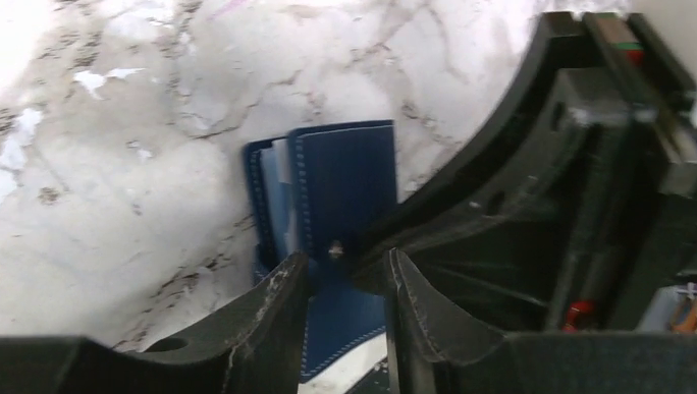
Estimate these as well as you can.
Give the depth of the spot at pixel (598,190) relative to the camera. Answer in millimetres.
111

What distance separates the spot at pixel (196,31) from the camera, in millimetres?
162

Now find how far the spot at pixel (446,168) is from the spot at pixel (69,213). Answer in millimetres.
131

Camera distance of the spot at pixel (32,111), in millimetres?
135

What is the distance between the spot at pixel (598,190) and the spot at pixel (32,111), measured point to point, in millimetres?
162

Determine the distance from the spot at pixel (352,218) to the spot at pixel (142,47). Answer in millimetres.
101

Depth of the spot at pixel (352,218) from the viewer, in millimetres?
192

